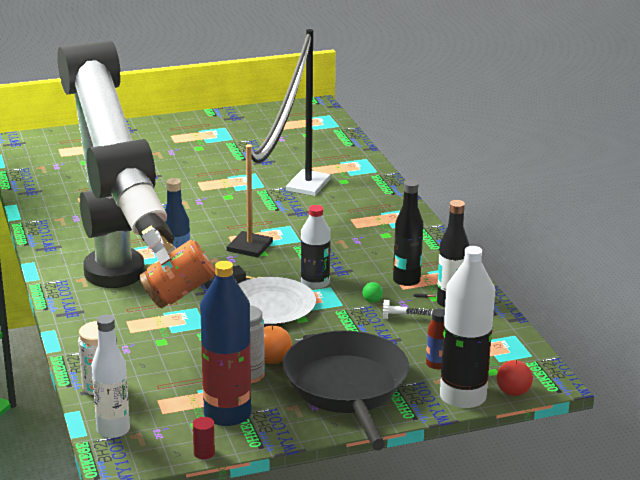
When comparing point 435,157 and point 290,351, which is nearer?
point 290,351

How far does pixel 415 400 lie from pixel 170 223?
66.9cm

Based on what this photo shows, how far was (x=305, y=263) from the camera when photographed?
2970mm

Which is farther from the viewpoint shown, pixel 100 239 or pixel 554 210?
pixel 554 210

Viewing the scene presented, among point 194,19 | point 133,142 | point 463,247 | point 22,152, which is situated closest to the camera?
point 133,142

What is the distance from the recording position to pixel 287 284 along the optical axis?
297.8 cm

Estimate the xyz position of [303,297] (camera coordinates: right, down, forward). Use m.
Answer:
(-0.035, 0.120, 2.935)

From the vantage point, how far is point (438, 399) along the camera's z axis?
8.632 feet

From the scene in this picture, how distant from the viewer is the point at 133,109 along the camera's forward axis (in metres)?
3.775

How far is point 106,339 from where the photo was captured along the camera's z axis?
2433 millimetres

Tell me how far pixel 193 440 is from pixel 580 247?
2.257m

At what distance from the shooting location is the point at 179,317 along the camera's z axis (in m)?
2.879

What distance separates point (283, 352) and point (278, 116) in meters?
0.678

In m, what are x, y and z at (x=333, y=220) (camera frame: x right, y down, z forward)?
(0.031, -0.045, 3.268)

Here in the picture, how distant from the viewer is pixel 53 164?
351.9 centimetres

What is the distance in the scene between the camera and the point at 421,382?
2.680 m

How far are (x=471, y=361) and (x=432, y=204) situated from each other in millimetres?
2154

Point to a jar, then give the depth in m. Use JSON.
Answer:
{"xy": [177, 274], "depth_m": 2.506}
